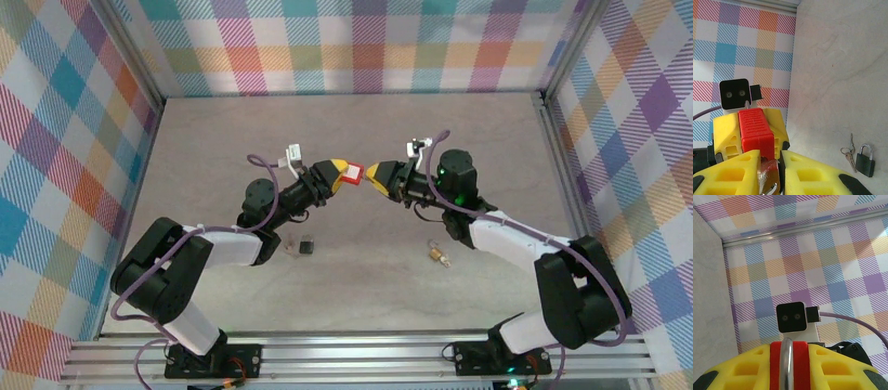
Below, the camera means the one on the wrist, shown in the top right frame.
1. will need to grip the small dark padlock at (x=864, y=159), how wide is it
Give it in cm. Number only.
3.1
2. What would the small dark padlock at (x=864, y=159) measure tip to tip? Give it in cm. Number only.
5.1
